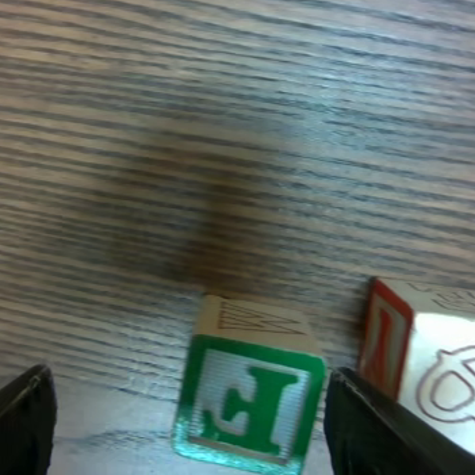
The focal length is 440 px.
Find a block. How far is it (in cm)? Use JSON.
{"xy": [256, 371], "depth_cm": 9.3}
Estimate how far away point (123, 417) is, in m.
0.132
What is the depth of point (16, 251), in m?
0.129
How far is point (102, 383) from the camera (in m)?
0.131
